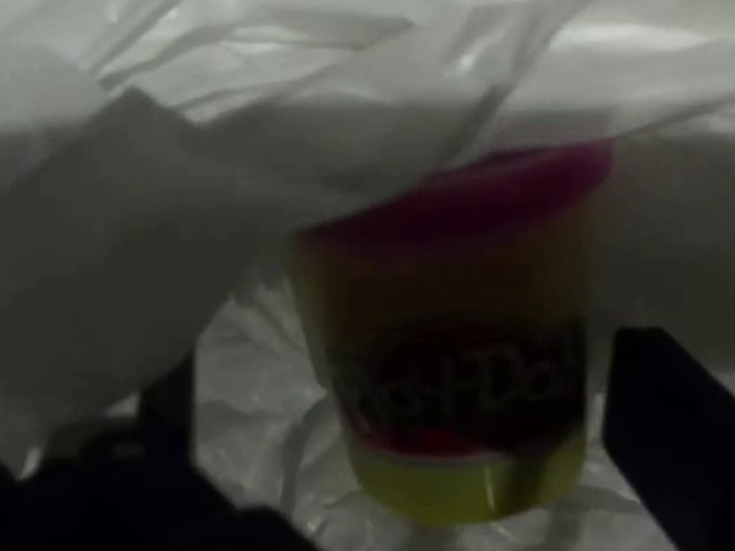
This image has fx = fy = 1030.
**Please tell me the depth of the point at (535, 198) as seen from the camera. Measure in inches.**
around 5.1 in

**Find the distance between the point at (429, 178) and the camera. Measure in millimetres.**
around 126 mm

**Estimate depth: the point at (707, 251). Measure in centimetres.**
around 15.5 cm

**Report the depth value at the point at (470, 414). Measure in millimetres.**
around 143 mm

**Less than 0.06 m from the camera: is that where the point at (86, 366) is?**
no

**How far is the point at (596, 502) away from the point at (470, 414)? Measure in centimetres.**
around 5.0 cm

